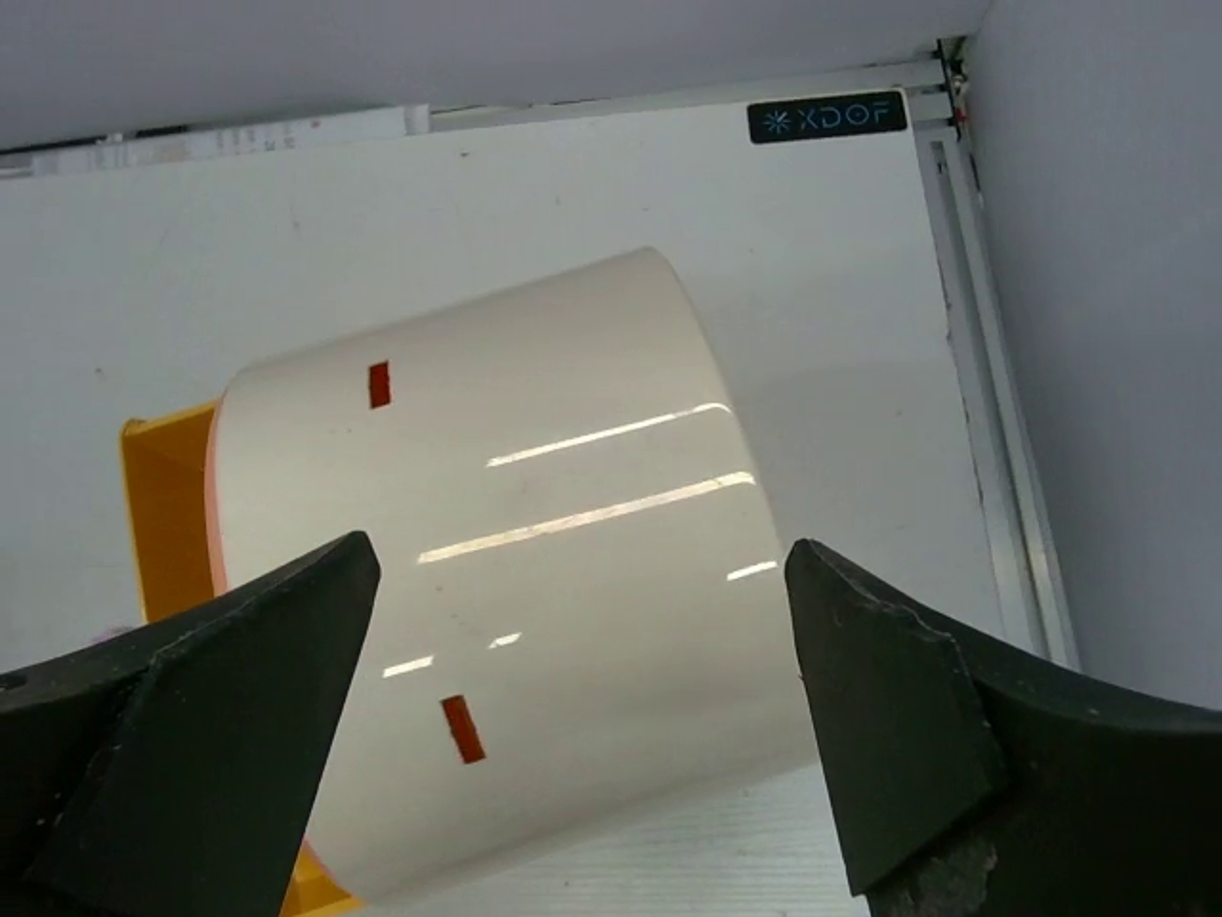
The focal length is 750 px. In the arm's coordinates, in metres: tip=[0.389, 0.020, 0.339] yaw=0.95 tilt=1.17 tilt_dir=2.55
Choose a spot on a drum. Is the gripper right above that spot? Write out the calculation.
Drum: at (516, 612)
Where the gripper would land: (610, 595)
Gap right in the picture ≈ -0.027 m
Gap up in the picture ≈ -0.005 m
Picture right, in the arm's axes = (cos(yaw), sin(yaw)) = (cos(0.95), sin(0.95)) = (0.582, 0.813)
Picture up, in the arm's axes = (-sin(yaw), cos(yaw)) = (-0.813, 0.582)
Move = gap right × picture right + gap up × picture up = -0.027 × (0.582, 0.813) + (-0.005) × (-0.813, 0.582) = (-0.012, -0.025) m
New position = tip + move = (0.389, 0.020) + (-0.012, -0.025) = (0.377, -0.005) m
Length of the move = √((-0.012)² + (-0.025)²) = 0.028 m
Lined up (within 0.02 m)? 0.028 ≥ 0.02, so no
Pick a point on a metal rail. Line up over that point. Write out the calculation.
Metal rail: at (984, 383)
Where the gripper would land: (610, 595)
Gap right in the picture ≈ 0.229 m
Gap up in the picture ≈ 0.168 m
Picture right, in the arm's axes = (cos(yaw), sin(yaw)) = (cos(0.95), sin(0.95)) = (0.582, 0.813)
Picture up, in the arm's axes = (-sin(yaw), cos(yaw)) = (-0.813, 0.582)
Move = gap right × picture right + gap up × picture up = 0.229 × (0.582, 0.813) + 0.168 × (-0.813, 0.582) = (-0.003, 0.284) m
New position = tip + move = (0.389, 0.020) + (-0.003, 0.284) = (0.386, 0.304) m
Length of the move = √((-0.003)² + 0.284²) = 0.284 m
Already lined up (within 0.02 m)? 0.284 ≥ 0.02, so no
